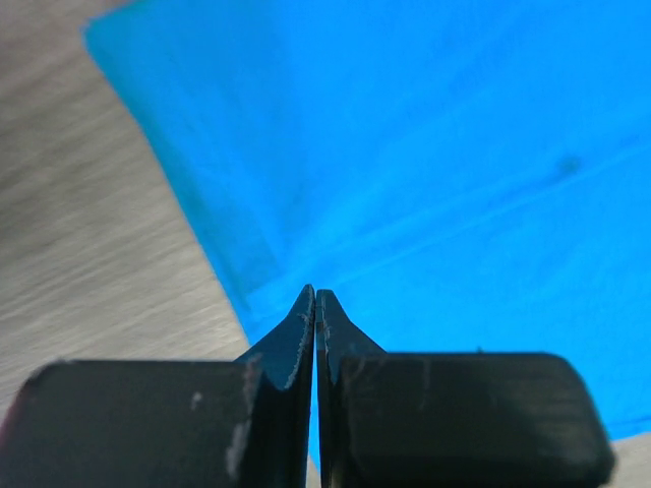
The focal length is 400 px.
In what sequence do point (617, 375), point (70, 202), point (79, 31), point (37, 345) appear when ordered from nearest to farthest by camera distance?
1. point (79, 31)
2. point (70, 202)
3. point (37, 345)
4. point (617, 375)

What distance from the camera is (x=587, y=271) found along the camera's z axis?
0.21 m

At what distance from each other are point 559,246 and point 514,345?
63mm

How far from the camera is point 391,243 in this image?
200 millimetres

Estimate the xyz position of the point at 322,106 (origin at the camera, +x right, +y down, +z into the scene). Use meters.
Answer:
(-0.002, -0.061, 0.172)

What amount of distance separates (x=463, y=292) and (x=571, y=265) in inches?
2.32

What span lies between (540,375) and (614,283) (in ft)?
0.76

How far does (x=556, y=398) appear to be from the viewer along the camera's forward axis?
0.106ft

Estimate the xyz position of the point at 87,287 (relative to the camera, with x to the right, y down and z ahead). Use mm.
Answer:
(-121, 21, 201)

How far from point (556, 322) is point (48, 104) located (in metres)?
0.28

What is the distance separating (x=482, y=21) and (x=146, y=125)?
0.15 m

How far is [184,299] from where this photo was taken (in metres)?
0.21

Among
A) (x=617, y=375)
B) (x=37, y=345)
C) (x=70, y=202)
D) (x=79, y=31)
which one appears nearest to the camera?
(x=79, y=31)

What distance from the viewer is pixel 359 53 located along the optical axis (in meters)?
0.17

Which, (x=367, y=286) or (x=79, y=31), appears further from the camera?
(x=367, y=286)

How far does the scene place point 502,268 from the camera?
20.9 centimetres

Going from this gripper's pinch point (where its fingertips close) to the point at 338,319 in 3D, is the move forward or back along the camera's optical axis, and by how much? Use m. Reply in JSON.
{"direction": "back", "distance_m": 0.041}

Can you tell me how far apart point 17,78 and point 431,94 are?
0.568 ft

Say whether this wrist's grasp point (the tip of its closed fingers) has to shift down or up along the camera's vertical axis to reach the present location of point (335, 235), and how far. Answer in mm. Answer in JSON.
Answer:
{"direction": "up", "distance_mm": 24}

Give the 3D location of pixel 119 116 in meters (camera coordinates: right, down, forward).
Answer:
(-0.089, -0.056, 0.171)

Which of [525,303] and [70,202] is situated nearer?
[70,202]

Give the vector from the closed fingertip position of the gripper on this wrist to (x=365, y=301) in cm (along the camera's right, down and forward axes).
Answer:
(2.4, 1.1, 6.3)

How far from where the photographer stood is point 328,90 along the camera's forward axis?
0.17 metres

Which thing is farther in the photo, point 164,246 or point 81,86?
point 164,246

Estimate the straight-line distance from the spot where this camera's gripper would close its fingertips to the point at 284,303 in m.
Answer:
0.07

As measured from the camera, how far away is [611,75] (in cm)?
17.4

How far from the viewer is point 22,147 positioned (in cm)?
17.3
